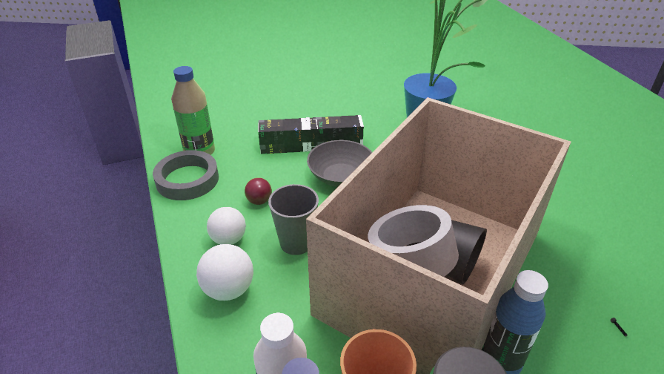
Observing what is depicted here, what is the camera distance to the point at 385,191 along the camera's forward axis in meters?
0.707

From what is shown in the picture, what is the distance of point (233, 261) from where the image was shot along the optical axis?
634 millimetres

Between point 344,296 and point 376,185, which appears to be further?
point 376,185

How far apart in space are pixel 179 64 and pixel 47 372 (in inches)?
32.81

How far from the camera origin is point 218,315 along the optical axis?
2.140 ft

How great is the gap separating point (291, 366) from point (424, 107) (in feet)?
1.405

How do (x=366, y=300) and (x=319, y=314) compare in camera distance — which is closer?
(x=366, y=300)

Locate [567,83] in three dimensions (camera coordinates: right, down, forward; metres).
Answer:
(0.510, -0.224, 1.110)

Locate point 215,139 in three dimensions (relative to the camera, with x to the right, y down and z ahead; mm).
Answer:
(-216, -87, 949)

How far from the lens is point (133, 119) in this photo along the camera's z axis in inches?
72.79

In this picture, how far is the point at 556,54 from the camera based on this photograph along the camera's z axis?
1216 mm

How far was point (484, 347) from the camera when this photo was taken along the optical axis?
0.597 m

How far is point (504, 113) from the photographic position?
101.9cm

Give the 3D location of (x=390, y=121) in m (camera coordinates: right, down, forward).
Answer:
(0.115, -0.128, 0.996)

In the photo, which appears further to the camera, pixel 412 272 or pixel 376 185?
pixel 376 185

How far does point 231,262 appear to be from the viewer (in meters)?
0.632

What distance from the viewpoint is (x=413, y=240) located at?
2.171 feet

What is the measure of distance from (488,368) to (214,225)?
1.375 feet

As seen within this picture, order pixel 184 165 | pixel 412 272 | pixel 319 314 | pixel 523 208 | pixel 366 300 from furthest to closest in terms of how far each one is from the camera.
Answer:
1. pixel 184 165
2. pixel 523 208
3. pixel 319 314
4. pixel 366 300
5. pixel 412 272

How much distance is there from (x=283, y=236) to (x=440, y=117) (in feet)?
0.917

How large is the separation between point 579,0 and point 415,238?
2431mm

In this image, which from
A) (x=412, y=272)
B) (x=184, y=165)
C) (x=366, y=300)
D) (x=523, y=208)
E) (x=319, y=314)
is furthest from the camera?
(x=184, y=165)

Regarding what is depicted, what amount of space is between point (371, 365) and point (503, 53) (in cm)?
93.0
